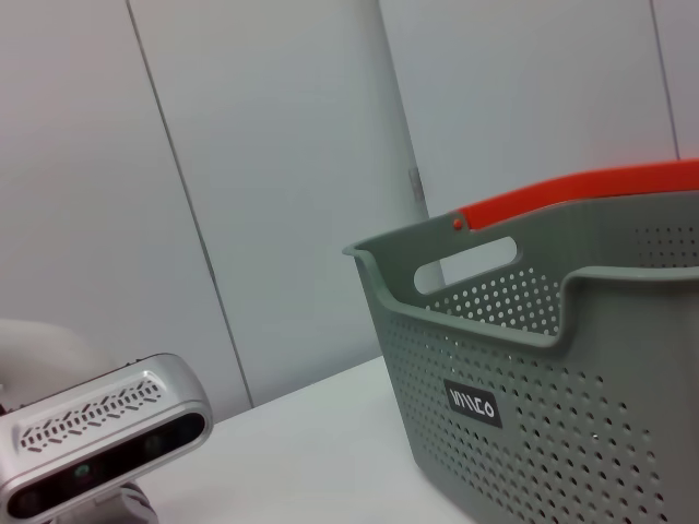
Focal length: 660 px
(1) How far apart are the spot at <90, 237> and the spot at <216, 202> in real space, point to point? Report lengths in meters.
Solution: 0.153
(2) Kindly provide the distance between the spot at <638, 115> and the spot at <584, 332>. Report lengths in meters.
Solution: 0.349
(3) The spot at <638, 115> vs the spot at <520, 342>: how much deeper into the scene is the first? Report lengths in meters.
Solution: 0.241
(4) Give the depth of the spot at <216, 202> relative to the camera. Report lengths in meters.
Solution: 0.831
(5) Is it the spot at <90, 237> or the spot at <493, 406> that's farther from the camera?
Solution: spot at <90, 237>
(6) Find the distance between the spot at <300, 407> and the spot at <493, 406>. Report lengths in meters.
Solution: 0.424
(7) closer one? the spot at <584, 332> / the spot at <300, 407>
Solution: spot at <584, 332>
